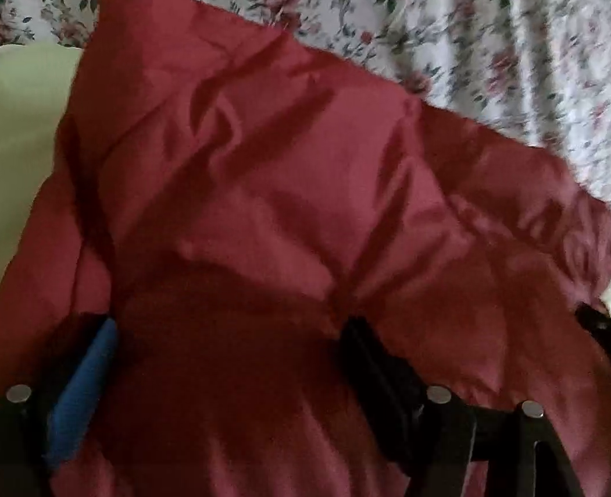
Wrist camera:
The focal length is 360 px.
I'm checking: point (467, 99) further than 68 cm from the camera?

no

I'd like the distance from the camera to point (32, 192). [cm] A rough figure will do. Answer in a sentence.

Point (32, 192) is at a depth of 17 cm.

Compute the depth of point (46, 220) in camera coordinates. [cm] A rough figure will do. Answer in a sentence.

Point (46, 220) has a depth from the camera of 10 cm.

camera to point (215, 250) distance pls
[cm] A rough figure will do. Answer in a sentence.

The distance from the camera to point (215, 250) is 11 cm.

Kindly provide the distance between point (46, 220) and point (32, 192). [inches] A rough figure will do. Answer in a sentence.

The direct distance between point (46, 220) and point (32, 192) works out to 4 in.

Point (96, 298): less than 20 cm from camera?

yes

